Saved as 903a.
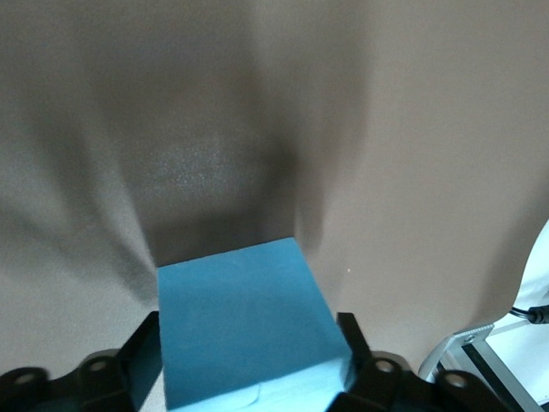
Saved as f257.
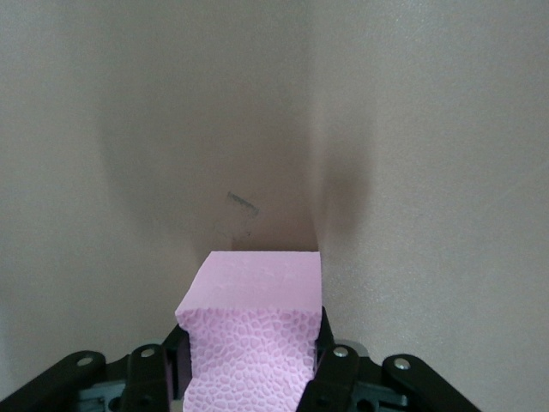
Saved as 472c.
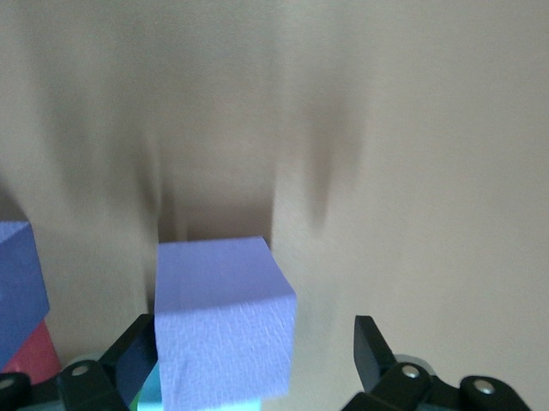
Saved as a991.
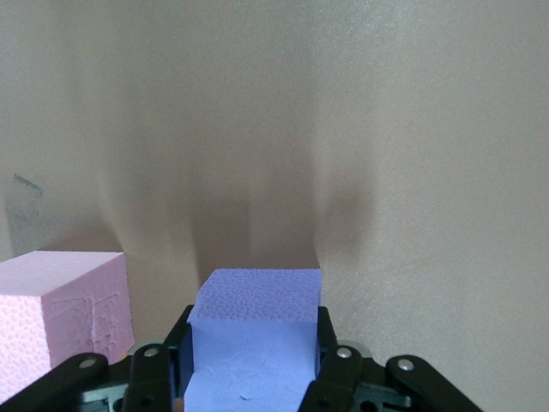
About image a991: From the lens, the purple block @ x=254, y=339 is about 14.1cm away.
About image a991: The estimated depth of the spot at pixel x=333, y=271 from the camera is 18.4cm.
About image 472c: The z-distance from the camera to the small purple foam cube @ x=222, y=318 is 13.1cm.
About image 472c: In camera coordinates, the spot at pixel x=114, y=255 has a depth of 19.1cm.
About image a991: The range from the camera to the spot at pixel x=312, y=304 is 15.1cm.
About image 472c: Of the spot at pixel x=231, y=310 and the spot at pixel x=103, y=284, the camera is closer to the spot at pixel x=231, y=310.
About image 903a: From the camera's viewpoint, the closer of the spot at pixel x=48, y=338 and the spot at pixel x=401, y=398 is the spot at pixel x=401, y=398.
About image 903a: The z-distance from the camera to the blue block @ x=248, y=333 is 11.9cm.
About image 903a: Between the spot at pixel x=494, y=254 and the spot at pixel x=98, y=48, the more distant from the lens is the spot at pixel x=494, y=254.
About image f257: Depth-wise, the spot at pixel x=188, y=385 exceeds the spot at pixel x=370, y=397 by 2.7cm.
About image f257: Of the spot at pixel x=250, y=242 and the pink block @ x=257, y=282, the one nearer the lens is the pink block @ x=257, y=282.
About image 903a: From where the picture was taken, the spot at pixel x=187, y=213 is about 13.4cm away.
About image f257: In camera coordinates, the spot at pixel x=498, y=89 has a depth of 15.4cm.
